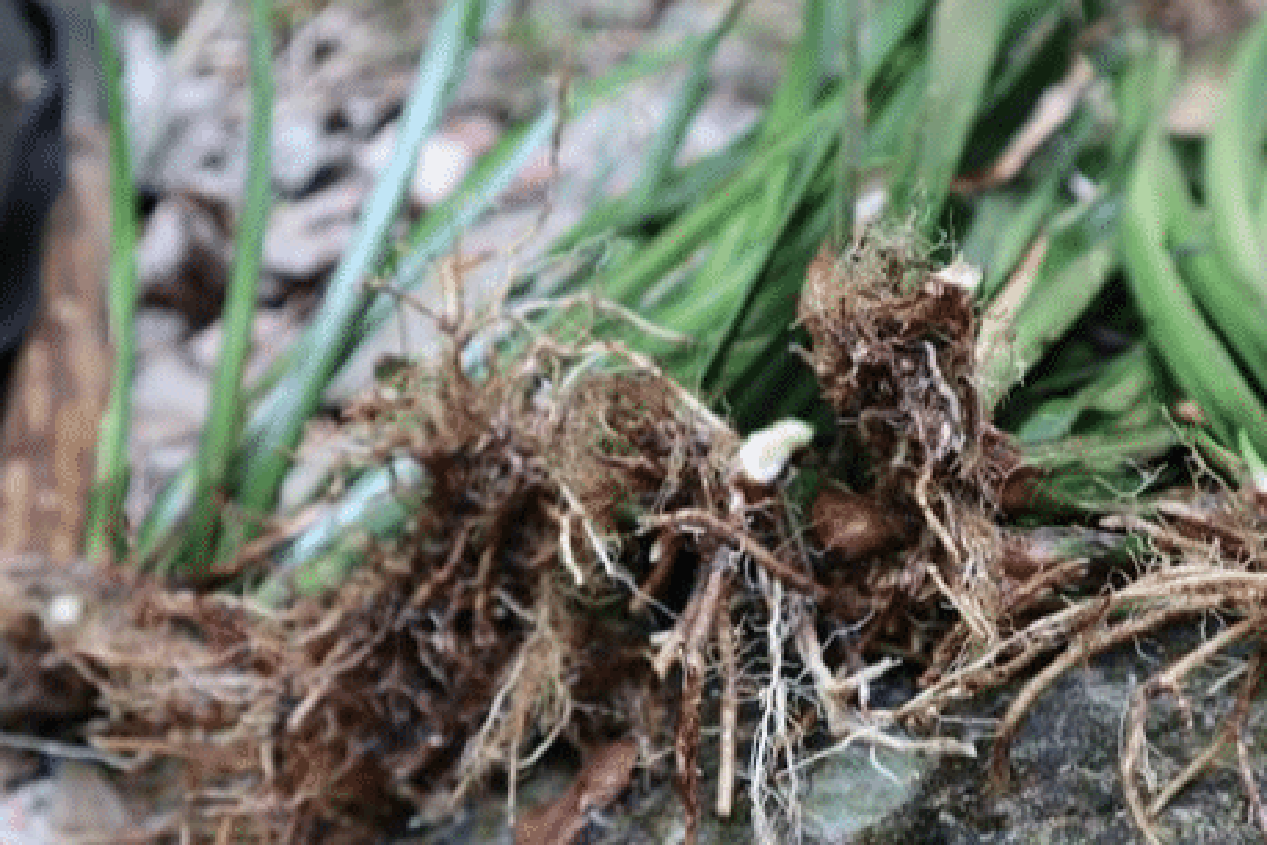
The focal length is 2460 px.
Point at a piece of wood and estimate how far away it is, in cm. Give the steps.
Position in the image: (56, 379)
Opposite edges: (28, 550), (95, 136)
Apparent span = sqrt((95 - 28)^2 + (550 - 136)^2) = 419 px
Real span: about 13.0 cm
Depth = focal length * real span / apparent span = 2460 * 13.0 / 419 = 76.3 cm
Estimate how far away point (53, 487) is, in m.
0.735
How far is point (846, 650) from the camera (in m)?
0.586
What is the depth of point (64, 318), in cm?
78.2
